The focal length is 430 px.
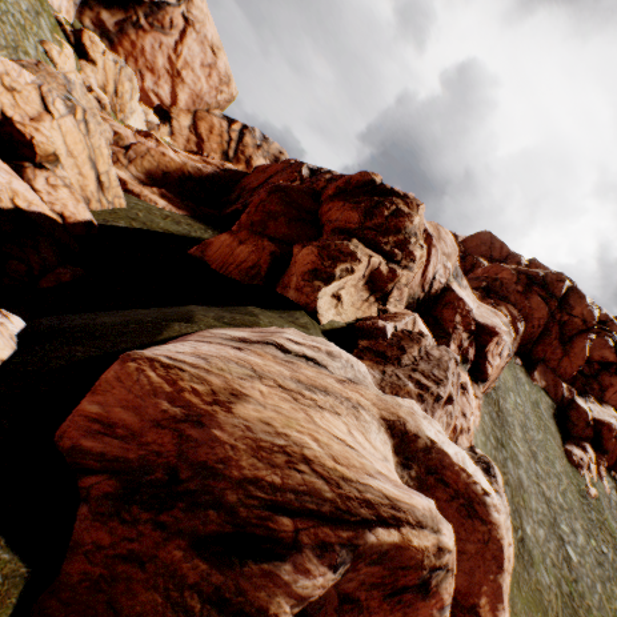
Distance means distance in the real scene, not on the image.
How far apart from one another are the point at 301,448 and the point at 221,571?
162cm

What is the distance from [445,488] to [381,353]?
22.0 ft

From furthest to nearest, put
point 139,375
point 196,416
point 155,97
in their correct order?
point 155,97
point 139,375
point 196,416

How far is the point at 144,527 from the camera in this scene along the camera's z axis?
4.60m

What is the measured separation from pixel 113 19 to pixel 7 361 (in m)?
65.7

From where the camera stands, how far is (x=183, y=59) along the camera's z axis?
213 ft

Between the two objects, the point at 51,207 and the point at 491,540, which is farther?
the point at 51,207

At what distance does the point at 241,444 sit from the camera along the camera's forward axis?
5.32 meters

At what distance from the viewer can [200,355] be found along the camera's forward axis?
7.15 m

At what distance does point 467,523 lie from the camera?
6985mm

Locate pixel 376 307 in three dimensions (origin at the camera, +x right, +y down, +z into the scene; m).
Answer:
(3.21, -0.03, 19.44)

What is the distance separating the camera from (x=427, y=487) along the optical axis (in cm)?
707

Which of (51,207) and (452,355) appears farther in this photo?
(51,207)

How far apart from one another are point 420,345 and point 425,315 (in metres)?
14.8

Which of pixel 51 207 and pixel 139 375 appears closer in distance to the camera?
pixel 139 375

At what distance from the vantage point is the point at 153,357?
6.55m

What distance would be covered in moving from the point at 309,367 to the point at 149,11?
6852cm

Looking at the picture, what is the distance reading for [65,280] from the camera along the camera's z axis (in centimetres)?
1899

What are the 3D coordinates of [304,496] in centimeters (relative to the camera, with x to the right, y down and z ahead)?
(-3, 219, 488)

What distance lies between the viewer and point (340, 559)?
4.41 m

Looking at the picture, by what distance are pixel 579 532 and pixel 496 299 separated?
25040mm

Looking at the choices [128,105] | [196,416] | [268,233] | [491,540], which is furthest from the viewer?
[128,105]

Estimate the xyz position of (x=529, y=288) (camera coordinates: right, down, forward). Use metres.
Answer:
(27.78, -2.46, 50.94)
